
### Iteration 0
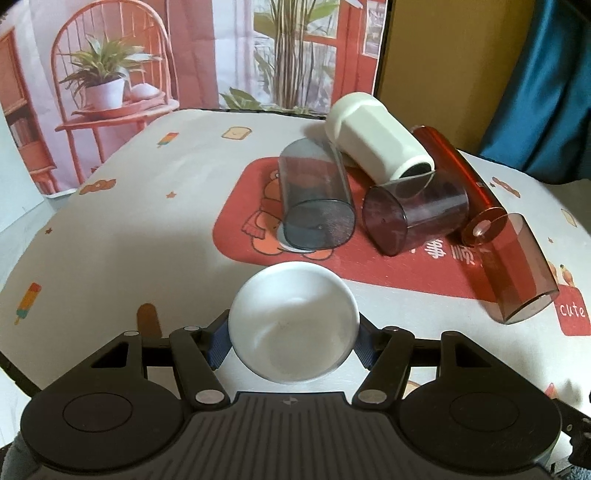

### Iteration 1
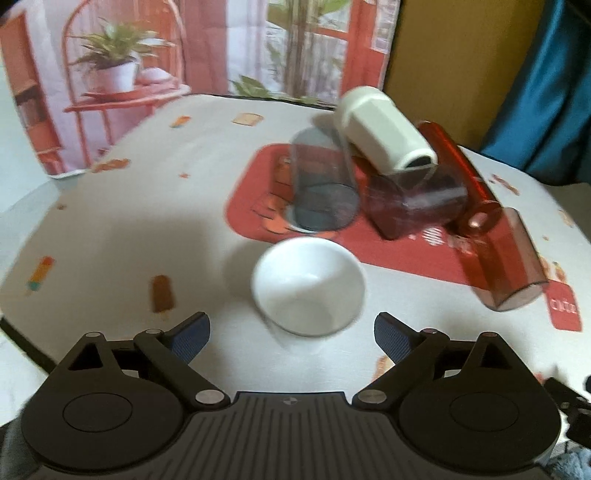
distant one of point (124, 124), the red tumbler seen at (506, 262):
point (124, 124)
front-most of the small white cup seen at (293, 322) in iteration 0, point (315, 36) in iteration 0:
the small white cup seen at (293, 322) in iteration 0
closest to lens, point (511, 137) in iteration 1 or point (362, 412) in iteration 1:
point (362, 412) in iteration 1
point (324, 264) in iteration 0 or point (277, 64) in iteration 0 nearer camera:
point (324, 264) in iteration 0
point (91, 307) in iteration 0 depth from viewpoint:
19.1 cm
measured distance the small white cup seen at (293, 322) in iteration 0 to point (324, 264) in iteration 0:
10.6 cm
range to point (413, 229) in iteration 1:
24.3 cm
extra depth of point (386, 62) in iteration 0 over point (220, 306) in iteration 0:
28.6 cm
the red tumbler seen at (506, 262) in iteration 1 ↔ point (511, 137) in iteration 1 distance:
35.8 cm
